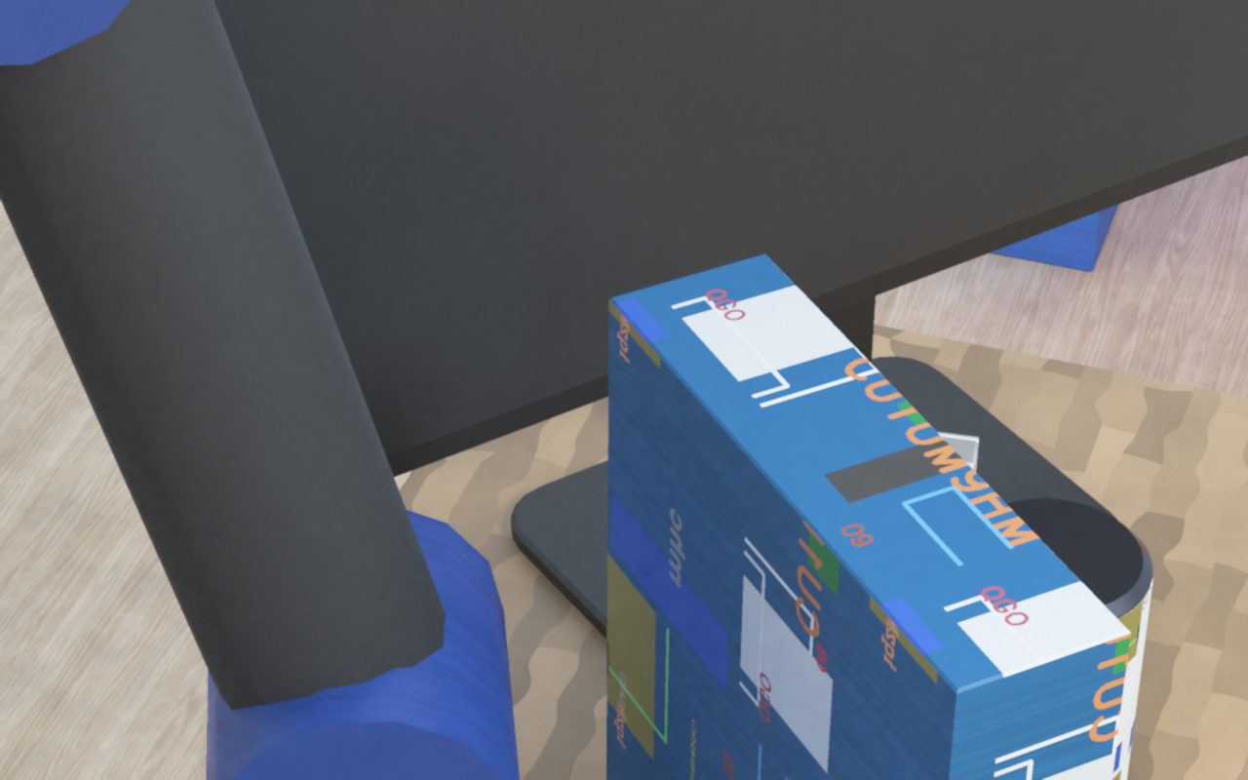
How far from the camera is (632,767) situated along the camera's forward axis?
43.26 inches

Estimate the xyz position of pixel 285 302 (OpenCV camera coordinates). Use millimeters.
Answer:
(-92, -24, 906)

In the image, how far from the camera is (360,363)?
1207 millimetres

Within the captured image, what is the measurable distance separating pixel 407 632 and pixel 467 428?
0.930ft

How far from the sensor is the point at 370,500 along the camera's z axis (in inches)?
37.51

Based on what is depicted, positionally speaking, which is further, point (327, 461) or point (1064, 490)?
point (1064, 490)

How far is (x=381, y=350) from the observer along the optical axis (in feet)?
3.967

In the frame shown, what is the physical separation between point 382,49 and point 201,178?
0.902ft

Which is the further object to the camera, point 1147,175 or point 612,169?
point 1147,175

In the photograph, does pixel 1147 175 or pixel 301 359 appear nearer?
pixel 301 359

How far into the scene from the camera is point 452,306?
121.7 cm

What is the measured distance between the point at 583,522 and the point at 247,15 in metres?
0.368

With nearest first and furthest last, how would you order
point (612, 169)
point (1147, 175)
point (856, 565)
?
1. point (856, 565)
2. point (612, 169)
3. point (1147, 175)

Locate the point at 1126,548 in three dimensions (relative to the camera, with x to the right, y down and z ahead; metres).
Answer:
(0.185, 0.058, 1.232)

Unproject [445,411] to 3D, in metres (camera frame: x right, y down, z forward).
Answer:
(-0.066, 0.008, 1.243)

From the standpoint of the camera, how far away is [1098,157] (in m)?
1.375

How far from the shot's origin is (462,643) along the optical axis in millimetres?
1004

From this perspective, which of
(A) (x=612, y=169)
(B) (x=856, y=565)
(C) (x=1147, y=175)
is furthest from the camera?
(C) (x=1147, y=175)

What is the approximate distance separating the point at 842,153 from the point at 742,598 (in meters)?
0.351

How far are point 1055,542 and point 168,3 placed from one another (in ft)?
1.635

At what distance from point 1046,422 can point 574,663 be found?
10.33 inches

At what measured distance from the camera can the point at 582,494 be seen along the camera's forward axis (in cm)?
141.7

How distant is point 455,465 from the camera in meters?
1.449
